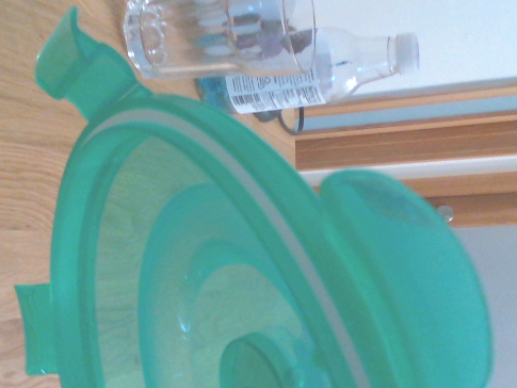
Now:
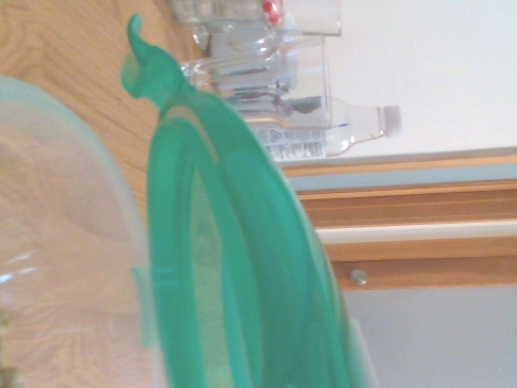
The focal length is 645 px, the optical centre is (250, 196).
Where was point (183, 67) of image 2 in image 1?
[130, 8]
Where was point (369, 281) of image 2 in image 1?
[457, 218]
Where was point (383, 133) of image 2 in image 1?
[393, 70]
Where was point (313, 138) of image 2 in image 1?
[307, 81]
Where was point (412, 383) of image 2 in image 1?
[504, 324]
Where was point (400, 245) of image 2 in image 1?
[491, 178]
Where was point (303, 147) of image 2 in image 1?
[296, 93]
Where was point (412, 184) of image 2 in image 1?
[502, 112]
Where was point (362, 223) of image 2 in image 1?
[446, 156]
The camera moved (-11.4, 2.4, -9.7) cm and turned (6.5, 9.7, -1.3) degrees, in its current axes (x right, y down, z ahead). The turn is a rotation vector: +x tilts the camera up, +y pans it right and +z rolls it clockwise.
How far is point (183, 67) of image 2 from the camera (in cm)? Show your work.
Match in image 1: (130, 8)
Lens distortion: small
Corrected for the turn = (130, 8) rotated by (-6.5, -9.7, 1.3) degrees = (21, 75)
Shift in x = 21 − 183 = -162 px
Pixels from centre = 21 − 250 = -229 px
Depth = (focal length × move right − pixels from centre × move ahead) / shift = (645 × (-11.4) − (-229) × (-9.7)) / (-162) = (-7353 − 2221.3) / (-162) = -9574.3 / (-162) = 59.1 cm
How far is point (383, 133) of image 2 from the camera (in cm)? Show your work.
Match in image 1: (393, 70)
Lens distortion: small
Corrected for the turn = (393, 70) rotated by (-6.5, -9.7, 1.3) degrees = (282, 149)
Shift in x = 282 − 383 = -101 px
Pixels from centre = 282 − 250 = 32 px
Depth = (focal length × move right − pixels from centre × move ahead) / shift = (645 × (-11.4) − 32 × (-9.7)) / (-101) = (-7353 − (-310.4)) / (-101) = -7042.6 / (-101) = 69.7 cm
